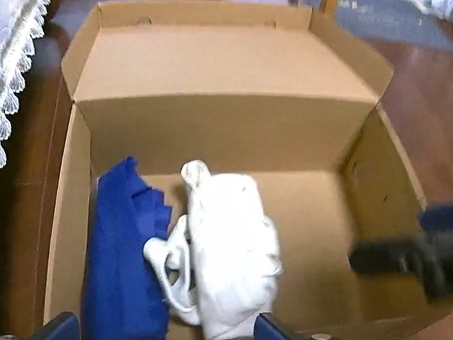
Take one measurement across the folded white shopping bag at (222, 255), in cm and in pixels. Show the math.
True span ≈ 10.9 cm
Edges: (172, 231), (277, 282)
Apparent span = √((277 − 172)² + (282 − 231)²) = 117 px
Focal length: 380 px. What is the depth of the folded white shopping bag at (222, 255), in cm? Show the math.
Distance from the camera = focal length × true span / apparent span = 380 × 10.9 / 117 = 35.4 cm
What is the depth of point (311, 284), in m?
0.366
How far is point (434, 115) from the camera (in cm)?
82.1
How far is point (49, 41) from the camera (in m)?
1.017
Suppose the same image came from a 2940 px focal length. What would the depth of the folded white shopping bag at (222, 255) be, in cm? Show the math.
Distance from the camera = focal length × true span / apparent span = 2940 × 10.9 / 117 = 273.9 cm
